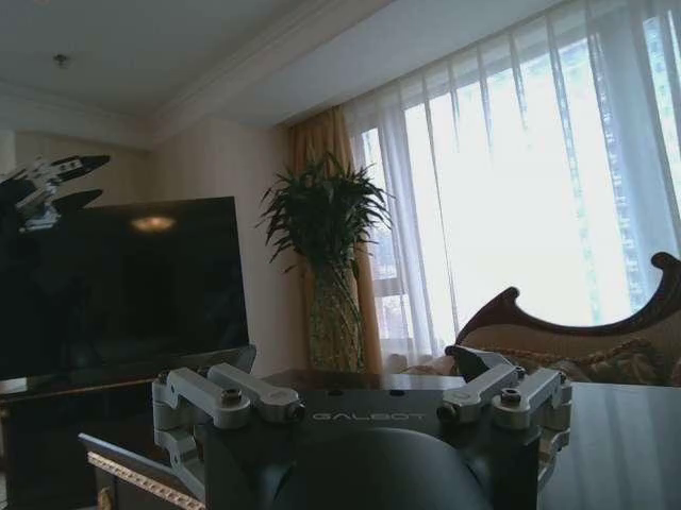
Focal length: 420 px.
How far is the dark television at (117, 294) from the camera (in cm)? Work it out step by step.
True size ≈ 89.1 cm
Opposite edges: (109, 207), (124, 363)
Apparent size = √((124 − 109)² + (363 − 207)²) = 157 px
Distance from the camera = focal length × true size / apparent size = 420 × 89.1 / 157 = 238.4 cm
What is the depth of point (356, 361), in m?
2.259
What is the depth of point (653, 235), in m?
1.924
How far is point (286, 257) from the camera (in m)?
3.041
